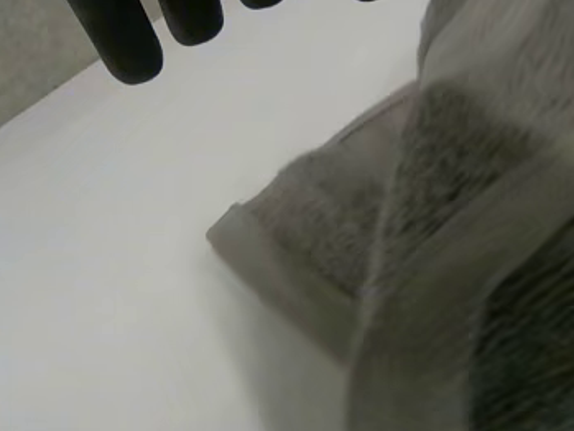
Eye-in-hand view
Between the surface at column 249, row 41 and the surface at column 33, row 106, the greater distance from the camera belongs to the surface at column 33, row 106.
Seen from the camera, the surface at column 127, row 237 lies at a depth of thirty-one centimetres.
The distance between the lens and the surface at column 344, row 9 is thirty-nine centimetres.
Of the surface at column 219, row 78 and the surface at column 188, row 185, nearest the camera position is the surface at column 188, row 185.
Looking through the camera, the surface at column 291, row 89 is about thirty-four centimetres away.
Measured in 3D, the distance from the surface at column 33, row 106 to the surface at column 249, row 41 is thirty-one centimetres.
The distance separating the surface at column 188, row 185 and the surface at column 219, row 78 is roughly twelve centimetres.
